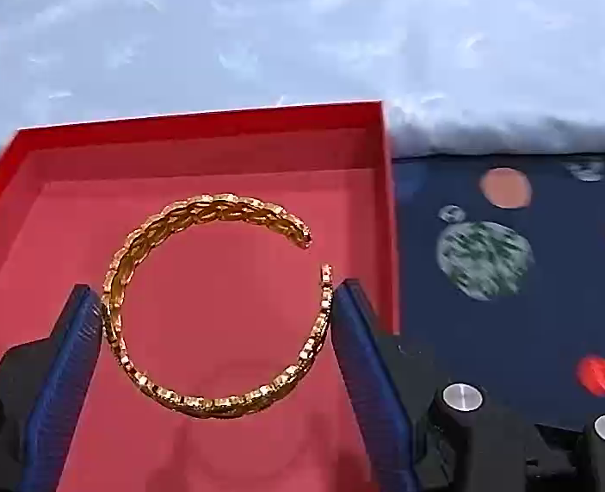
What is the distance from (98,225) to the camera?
318 mm

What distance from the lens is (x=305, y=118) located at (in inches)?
11.64

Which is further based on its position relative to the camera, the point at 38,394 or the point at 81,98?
the point at 81,98

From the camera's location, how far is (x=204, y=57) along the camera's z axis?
1.209 ft

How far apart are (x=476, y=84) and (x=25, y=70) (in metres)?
0.356

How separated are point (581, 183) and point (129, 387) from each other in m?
0.280

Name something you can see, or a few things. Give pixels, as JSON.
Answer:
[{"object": "gold open cuff bangle", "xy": [206, 319]}]

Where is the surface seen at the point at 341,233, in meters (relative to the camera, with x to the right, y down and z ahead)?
(0.021, -0.006, 0.294)

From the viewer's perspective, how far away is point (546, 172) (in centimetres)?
30.5

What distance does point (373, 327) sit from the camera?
104mm

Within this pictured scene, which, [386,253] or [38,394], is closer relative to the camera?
[38,394]

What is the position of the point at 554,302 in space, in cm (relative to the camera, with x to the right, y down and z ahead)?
(12.9, 3.2, 25.1)

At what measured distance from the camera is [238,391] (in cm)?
24.1

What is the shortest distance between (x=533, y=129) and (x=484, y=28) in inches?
4.25

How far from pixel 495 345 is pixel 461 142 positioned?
0.411 feet

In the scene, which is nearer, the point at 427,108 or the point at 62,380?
the point at 62,380

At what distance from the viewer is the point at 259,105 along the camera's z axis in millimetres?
325

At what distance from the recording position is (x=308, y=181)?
0.320 metres
